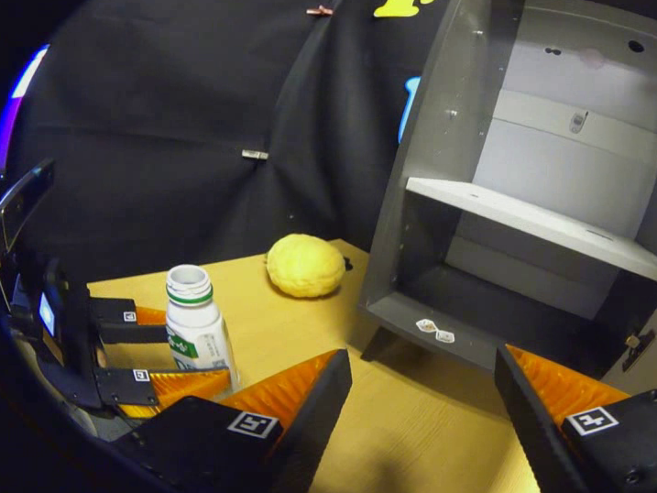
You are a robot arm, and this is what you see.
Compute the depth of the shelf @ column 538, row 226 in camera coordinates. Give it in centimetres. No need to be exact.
23 cm
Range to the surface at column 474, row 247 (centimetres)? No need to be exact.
50 cm
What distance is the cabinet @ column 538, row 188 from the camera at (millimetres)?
405 mm
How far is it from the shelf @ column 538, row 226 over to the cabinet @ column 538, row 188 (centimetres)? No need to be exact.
26 cm
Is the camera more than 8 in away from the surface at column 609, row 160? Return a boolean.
true
